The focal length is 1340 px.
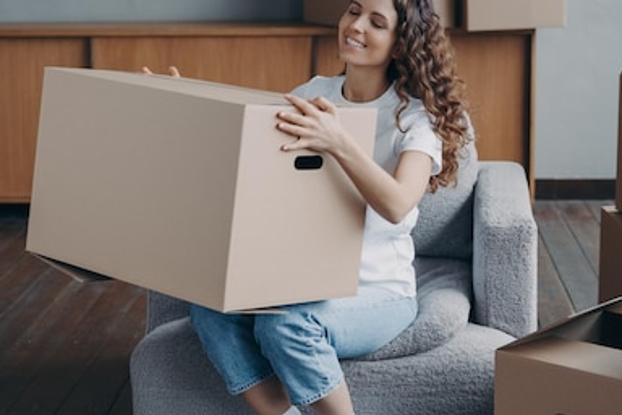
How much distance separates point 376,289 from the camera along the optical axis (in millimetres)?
2493

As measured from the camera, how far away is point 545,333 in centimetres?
218

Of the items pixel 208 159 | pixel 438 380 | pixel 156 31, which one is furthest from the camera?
pixel 156 31

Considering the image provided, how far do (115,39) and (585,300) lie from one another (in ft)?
6.38

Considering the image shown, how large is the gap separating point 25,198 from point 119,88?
274cm

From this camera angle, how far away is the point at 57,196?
2.34m

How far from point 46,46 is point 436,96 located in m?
2.52

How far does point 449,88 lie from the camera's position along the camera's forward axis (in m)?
2.56

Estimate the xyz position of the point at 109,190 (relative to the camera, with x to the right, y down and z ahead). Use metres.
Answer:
(-0.34, -0.03, 2.25)

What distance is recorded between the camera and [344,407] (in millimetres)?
2402

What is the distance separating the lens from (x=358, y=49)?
2.54m

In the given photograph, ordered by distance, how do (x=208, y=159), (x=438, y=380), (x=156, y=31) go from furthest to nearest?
(x=156, y=31) > (x=438, y=380) > (x=208, y=159)

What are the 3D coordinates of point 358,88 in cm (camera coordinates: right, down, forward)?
(9, -23, 261)

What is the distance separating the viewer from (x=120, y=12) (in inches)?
198

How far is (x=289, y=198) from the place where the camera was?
210cm

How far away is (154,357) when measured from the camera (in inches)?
102

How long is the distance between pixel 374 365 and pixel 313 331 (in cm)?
23

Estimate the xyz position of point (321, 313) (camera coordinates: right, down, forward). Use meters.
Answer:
(0.02, 0.19, 2.37)

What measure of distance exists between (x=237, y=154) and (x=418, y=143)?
1.75 ft

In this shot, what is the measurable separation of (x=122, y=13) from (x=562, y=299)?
6.98 feet

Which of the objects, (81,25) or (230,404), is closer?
(230,404)

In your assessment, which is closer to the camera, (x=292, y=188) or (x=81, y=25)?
(x=292, y=188)

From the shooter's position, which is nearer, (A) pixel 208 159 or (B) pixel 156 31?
(A) pixel 208 159
